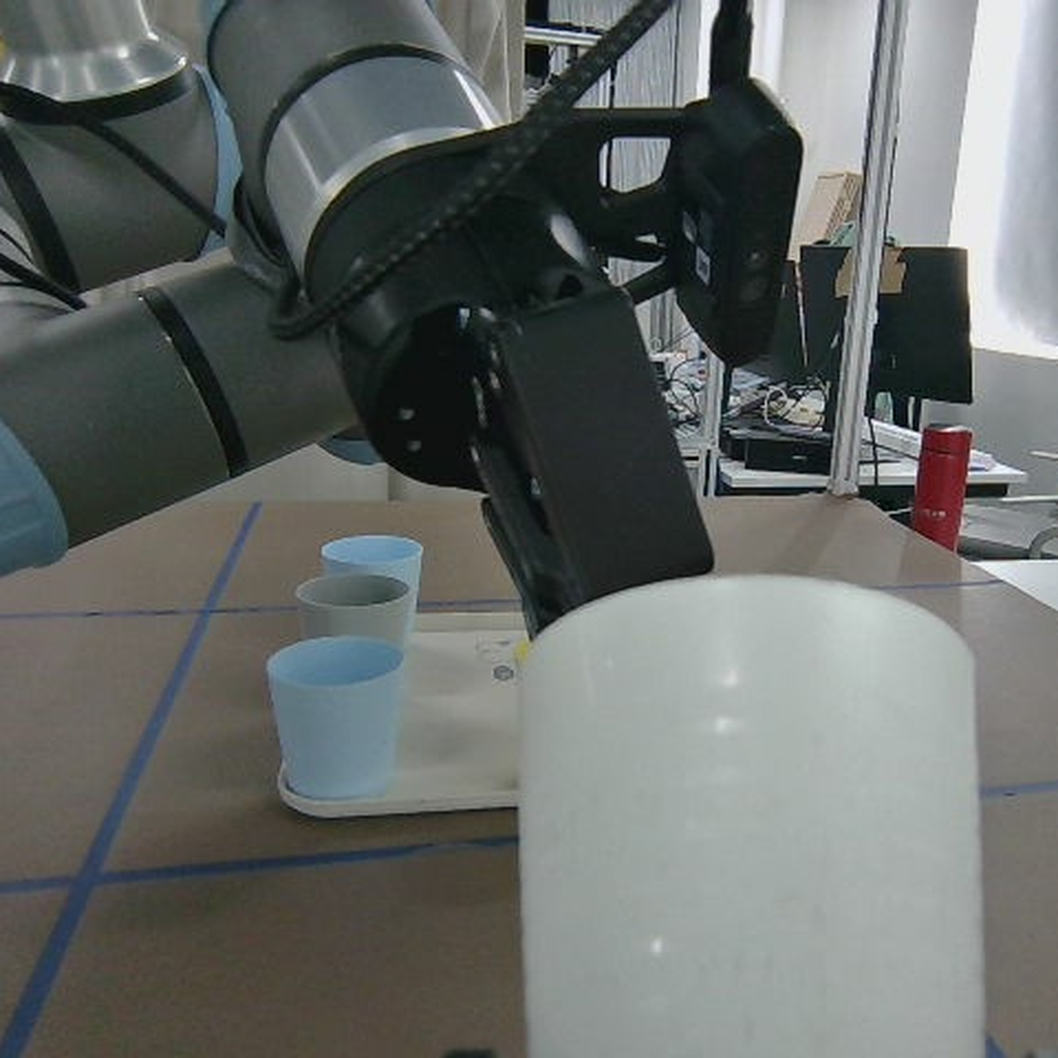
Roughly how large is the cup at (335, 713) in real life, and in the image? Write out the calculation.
Real span ≈ 9.6 cm
Endpoints: (335, 638), (335, 799)
Span in pixels = 799 - 638 = 161 px
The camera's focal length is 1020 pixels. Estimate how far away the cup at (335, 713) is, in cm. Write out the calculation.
Depth = focal length * real span / span in pixels = 1020 * 9.6 / 161 = 60.8 cm
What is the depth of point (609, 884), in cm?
14.2
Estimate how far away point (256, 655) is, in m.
0.807
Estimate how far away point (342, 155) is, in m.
0.300
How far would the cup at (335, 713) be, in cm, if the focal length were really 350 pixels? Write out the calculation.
Depth = focal length * real span / span in pixels = 350 * 9.6 / 161 = 20.9 cm
